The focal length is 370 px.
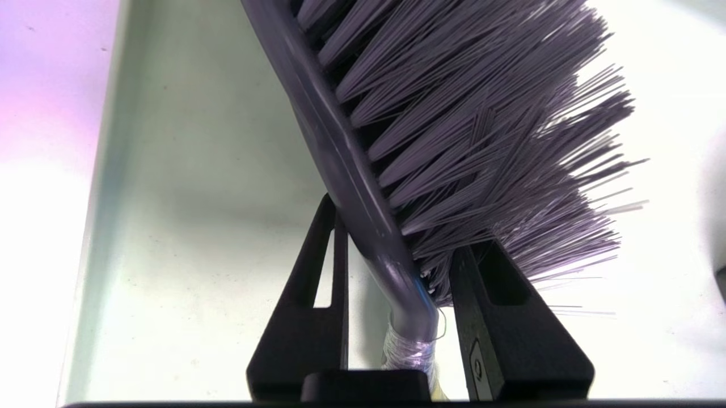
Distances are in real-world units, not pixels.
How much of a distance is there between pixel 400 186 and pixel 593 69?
87 millimetres

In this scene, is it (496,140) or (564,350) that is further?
(496,140)

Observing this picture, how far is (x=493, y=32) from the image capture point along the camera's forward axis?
4.74 inches

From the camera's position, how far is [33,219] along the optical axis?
0.129m

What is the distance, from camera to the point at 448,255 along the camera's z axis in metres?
0.131

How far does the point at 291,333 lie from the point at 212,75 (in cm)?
8.8

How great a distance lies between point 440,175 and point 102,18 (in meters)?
0.122

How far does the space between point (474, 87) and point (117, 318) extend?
6.24 inches

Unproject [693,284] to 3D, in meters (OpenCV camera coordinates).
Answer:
(0.157, 0.037, 0.171)

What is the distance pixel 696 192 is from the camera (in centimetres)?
15.8

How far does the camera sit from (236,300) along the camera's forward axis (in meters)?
0.145

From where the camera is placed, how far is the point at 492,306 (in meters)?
0.099

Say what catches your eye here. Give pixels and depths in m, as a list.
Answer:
- lowest bristles (482, 141): 0.124 m

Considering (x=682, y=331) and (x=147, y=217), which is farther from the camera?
(x=682, y=331)

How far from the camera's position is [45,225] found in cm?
13.0

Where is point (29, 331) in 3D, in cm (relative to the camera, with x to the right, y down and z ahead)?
(-12.8, 4.8, 14.0)

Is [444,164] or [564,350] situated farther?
[444,164]

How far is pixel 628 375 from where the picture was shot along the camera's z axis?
181mm
